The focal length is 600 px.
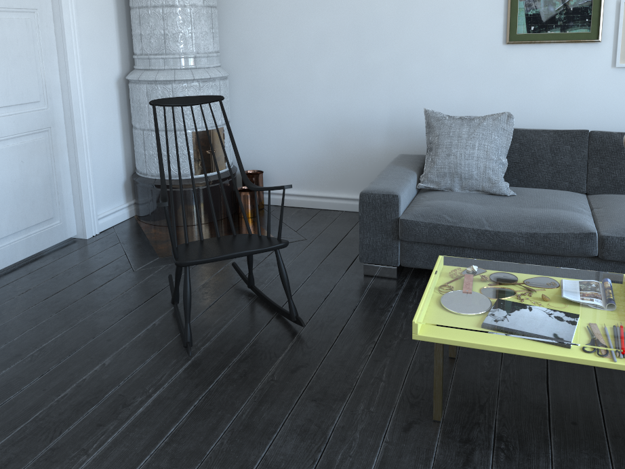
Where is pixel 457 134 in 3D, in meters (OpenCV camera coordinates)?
(0.84, -0.58, 3.42)

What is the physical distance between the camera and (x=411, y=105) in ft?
13.4

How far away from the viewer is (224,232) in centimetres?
409

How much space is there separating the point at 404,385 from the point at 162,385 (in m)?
0.93

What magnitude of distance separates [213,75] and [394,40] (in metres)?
1.27

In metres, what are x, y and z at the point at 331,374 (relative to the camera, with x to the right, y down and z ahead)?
(0.08, 0.54, 2.44)

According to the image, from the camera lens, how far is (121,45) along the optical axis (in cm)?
413

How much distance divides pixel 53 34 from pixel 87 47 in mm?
251

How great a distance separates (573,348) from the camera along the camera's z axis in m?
1.88

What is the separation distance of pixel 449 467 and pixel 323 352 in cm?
79

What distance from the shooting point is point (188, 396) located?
91.9 inches

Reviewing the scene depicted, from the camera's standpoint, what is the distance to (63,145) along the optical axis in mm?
3818

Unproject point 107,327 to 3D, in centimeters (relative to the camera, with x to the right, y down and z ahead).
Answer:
(-95, 42, 286)

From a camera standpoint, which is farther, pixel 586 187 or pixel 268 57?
pixel 268 57

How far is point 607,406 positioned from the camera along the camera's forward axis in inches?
86.6

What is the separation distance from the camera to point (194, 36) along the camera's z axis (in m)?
3.92

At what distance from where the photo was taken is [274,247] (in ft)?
8.80

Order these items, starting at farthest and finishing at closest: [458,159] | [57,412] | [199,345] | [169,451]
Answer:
[458,159] > [199,345] > [57,412] > [169,451]

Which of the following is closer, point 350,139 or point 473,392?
point 473,392

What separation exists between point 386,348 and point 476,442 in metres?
0.64

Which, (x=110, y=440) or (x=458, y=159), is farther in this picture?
(x=458, y=159)

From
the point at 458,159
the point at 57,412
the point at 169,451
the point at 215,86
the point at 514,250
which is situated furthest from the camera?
the point at 215,86

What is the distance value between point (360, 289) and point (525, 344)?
4.37 feet
